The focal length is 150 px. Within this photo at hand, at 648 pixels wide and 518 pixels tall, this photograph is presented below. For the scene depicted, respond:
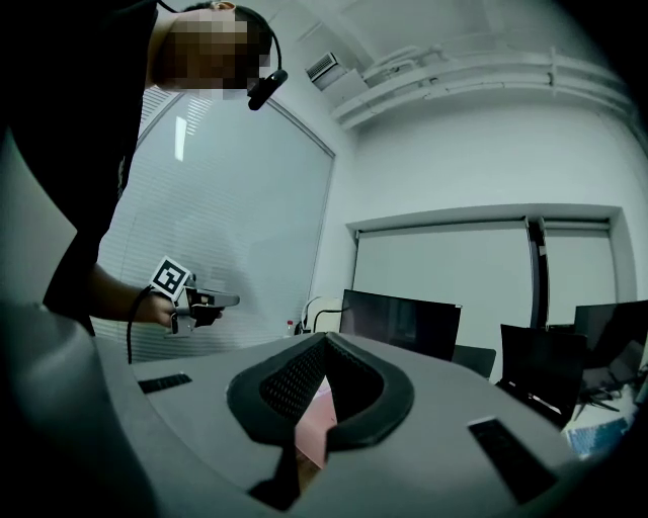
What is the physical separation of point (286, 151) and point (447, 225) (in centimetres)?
119.8

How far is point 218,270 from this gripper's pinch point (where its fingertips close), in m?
0.701

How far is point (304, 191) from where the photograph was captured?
0.994 metres

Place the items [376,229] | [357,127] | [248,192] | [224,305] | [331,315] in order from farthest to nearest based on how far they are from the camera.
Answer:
[357,127] > [376,229] > [331,315] > [248,192] > [224,305]

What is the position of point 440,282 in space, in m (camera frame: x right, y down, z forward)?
(0.735, 0.163, 0.837)

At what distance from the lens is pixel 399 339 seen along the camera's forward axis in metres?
0.637

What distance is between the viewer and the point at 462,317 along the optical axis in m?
0.697

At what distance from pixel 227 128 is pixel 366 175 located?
3.767ft

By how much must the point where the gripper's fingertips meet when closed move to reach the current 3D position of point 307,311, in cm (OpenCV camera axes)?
(-10.1, 25.6, 73.7)

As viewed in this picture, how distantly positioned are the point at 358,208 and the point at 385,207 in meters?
0.242

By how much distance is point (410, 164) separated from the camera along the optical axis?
1.013 meters

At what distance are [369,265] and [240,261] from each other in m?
0.941

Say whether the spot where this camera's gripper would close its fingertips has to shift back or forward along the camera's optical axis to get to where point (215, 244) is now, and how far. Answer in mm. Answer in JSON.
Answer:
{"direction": "forward", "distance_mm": 499}

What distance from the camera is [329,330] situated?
823 millimetres

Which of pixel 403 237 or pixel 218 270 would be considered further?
pixel 403 237

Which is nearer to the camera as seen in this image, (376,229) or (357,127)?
(376,229)

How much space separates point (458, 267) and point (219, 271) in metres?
1.330

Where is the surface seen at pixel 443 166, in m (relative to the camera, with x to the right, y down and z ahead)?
(0.834, -0.645, 0.826)

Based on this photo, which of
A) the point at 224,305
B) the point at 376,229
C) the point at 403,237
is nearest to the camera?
the point at 224,305

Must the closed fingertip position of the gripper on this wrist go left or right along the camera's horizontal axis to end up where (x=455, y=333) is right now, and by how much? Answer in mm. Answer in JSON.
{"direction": "right", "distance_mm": 539}

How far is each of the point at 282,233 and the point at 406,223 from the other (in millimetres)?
879

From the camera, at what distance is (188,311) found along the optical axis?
9.01 inches

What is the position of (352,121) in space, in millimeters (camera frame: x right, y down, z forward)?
(266, -1348, 1212)

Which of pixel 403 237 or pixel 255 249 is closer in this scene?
pixel 255 249

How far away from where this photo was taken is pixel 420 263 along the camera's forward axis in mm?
955

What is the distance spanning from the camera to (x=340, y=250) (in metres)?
1.251

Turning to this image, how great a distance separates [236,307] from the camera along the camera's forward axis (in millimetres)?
664
